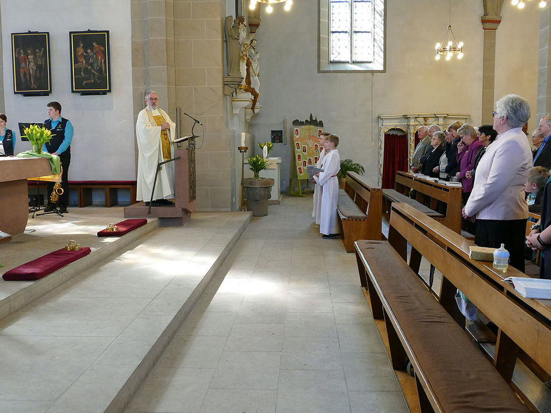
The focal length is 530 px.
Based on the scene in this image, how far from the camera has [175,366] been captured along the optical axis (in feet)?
11.2

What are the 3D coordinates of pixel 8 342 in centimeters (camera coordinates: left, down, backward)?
(165, 84, -329)

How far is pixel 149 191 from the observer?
25.2 feet

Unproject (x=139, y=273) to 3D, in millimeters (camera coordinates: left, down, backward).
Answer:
(1290, 632, -5039)

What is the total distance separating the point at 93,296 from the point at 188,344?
1018 mm

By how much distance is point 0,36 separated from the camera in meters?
9.45

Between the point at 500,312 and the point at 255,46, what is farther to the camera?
the point at 255,46

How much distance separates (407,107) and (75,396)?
13430mm

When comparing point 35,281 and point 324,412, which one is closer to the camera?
point 324,412

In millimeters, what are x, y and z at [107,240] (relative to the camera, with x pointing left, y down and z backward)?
(1896, 383, -5992)

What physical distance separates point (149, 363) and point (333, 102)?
40.6 ft

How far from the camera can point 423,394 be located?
2.43 meters

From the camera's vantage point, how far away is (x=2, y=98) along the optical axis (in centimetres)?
969

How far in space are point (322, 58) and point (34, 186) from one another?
28.2 feet

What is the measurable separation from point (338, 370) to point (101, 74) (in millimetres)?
7675

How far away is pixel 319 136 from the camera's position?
8.51 meters

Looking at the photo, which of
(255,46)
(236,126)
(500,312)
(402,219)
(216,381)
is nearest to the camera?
(500,312)

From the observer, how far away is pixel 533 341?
2061 mm

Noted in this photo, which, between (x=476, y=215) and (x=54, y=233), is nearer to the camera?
(x=476, y=215)

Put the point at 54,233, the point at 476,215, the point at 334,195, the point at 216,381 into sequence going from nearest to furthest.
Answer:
the point at 216,381
the point at 476,215
the point at 54,233
the point at 334,195

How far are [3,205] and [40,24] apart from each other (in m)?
4.86

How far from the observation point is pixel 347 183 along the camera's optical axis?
10211 mm

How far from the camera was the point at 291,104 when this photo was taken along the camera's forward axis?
48.7 ft
